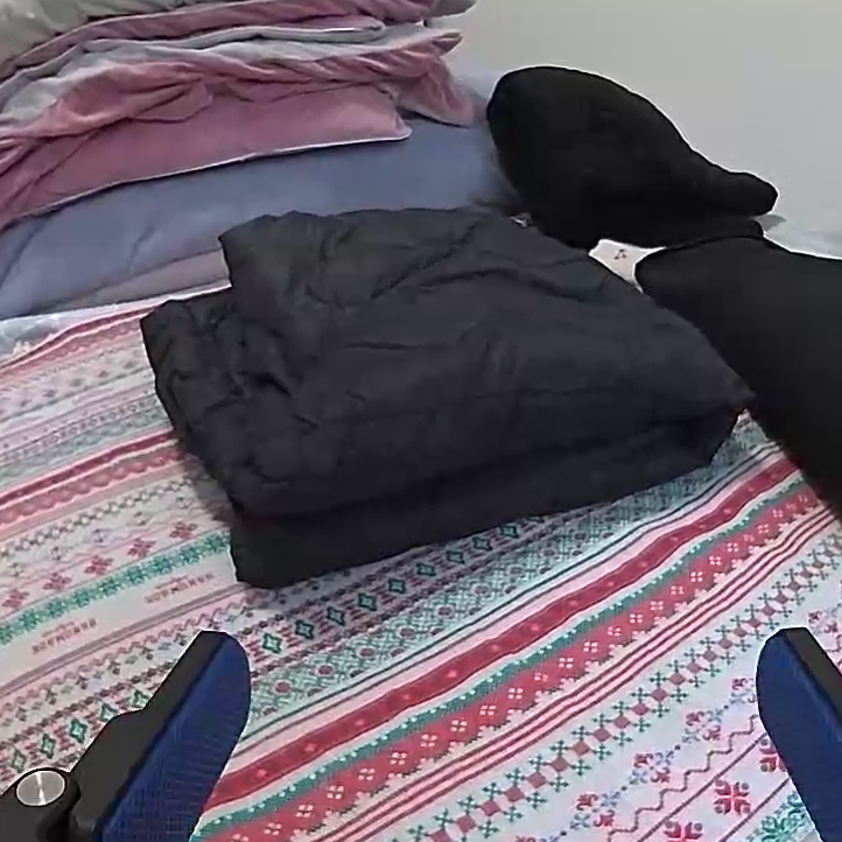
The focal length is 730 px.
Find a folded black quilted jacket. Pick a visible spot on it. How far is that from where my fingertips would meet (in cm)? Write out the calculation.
Where the fingertips would meet: pixel (522, 622), depth ~ 12.9 cm
Folded black quilted jacket: pixel (434, 370), depth ~ 33.6 cm
Forward = object depth - fingertip depth = 33.6 - 12.9 = 20.7 cm
Right of the fingertips ~ -3.9 cm
Down from the fingertips ~ -6.1 cm
Distance = sqrt(forward**2 + right**2 + down**2) = sqrt(20.7**2 + (-3.9)**2 + (-6.1)**2) = 21.9 cm
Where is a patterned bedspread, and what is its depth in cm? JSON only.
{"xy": [457, 731], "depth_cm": 27.8}
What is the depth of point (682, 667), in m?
0.305
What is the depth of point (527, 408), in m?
0.336
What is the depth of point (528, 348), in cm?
35.1
